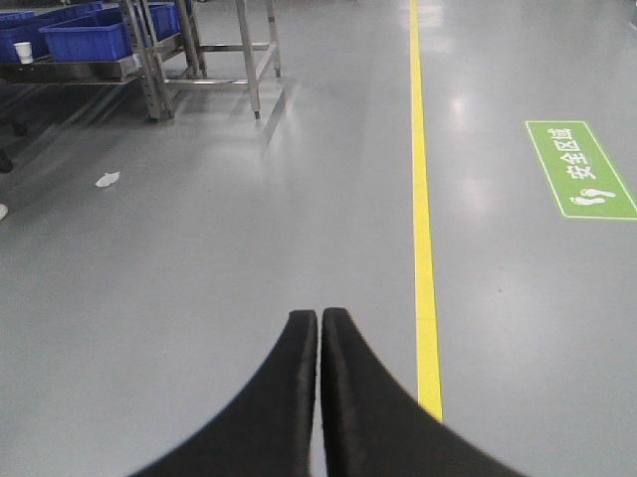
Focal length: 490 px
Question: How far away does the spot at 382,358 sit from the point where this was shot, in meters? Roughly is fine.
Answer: 1.29 meters from the camera.

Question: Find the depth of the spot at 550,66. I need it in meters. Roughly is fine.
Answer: About 2.85 meters from the camera.

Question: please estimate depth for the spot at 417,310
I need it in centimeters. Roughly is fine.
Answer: Depth: 142 centimeters.

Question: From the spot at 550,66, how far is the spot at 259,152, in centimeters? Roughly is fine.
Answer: Somewhere around 182 centimeters.

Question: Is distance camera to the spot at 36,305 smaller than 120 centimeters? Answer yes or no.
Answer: No.

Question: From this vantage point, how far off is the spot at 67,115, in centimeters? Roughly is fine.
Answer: Roughly 269 centimeters from the viewpoint.

